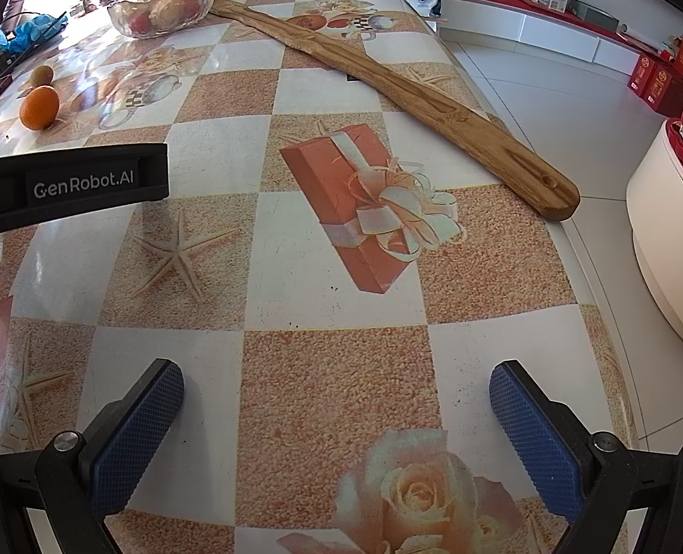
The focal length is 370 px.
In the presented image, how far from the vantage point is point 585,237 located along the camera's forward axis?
826mm

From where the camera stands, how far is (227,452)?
10.0 centimetres

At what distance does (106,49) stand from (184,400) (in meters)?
0.39

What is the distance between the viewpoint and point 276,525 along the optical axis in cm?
8.8

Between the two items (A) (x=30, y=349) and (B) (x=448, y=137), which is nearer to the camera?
(A) (x=30, y=349)

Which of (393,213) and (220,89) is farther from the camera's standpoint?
(220,89)

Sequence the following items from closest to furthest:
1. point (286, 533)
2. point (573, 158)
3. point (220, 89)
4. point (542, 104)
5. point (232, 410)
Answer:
1. point (286, 533)
2. point (232, 410)
3. point (220, 89)
4. point (573, 158)
5. point (542, 104)

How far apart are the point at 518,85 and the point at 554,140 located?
1.259 feet

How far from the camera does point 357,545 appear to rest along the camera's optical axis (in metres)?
0.09

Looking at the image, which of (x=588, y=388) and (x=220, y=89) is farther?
(x=220, y=89)

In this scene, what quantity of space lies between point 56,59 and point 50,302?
385 millimetres

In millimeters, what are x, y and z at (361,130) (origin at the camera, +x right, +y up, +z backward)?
(11, 77, -185)

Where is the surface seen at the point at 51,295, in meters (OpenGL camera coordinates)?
(-0.126, -0.010, -0.126)

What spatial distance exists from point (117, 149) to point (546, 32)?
2092 mm

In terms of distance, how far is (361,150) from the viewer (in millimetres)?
176

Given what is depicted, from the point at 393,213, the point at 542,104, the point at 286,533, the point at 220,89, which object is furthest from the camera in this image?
the point at 542,104

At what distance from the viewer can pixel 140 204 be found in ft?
0.51

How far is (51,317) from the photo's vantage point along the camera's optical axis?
120 millimetres

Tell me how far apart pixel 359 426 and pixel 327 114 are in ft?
0.53

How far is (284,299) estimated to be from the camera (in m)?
0.13

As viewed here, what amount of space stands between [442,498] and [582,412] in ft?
0.18

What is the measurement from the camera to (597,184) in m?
0.95

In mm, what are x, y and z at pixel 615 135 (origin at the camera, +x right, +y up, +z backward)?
(1129, 558, -1134)
